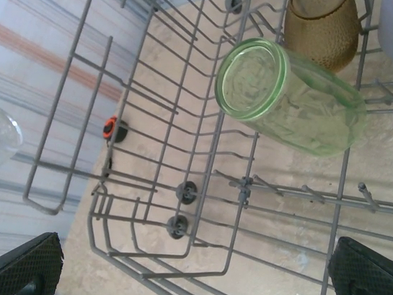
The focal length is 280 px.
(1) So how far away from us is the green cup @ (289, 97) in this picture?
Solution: The scene depth at the green cup @ (289, 97) is 19.7 centimetres.
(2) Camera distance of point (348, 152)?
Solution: The distance from the camera to point (348, 152) is 27.9 centimetres.
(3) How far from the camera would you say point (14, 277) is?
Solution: The distance from the camera to point (14, 277) comes out to 7.1 centimetres.
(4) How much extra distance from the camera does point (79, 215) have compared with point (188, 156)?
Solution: From the viewpoint, point (79, 215) is farther than point (188, 156) by approximately 18.5 centimetres.
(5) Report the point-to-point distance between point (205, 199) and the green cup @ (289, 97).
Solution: The distance of point (205, 199) from the green cup @ (289, 97) is about 25.9 centimetres.
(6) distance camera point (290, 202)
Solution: Seen from the camera, point (290, 202) lies at a depth of 33.8 centimetres.
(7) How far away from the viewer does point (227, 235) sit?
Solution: The camera sees point (227, 235) at a depth of 38.1 centimetres.
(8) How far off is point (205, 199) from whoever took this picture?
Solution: The camera sees point (205, 199) at a depth of 42.5 centimetres.
